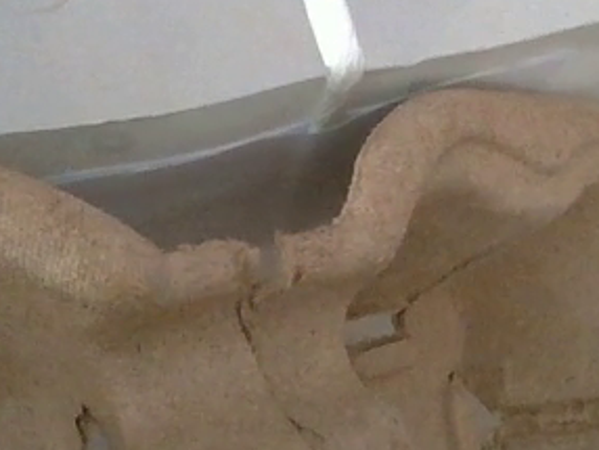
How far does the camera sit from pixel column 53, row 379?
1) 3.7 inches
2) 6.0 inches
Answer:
1) 3.7 inches
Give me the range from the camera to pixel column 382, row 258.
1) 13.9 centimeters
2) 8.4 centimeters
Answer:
2) 8.4 centimeters
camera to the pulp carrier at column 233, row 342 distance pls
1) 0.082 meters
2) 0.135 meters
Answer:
1) 0.082 meters
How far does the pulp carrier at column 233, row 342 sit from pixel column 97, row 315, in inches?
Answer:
0.5 inches
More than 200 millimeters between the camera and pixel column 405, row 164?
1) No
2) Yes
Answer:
1) No
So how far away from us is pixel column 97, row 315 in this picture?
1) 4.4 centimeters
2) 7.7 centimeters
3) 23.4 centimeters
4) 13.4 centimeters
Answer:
2) 7.7 centimeters
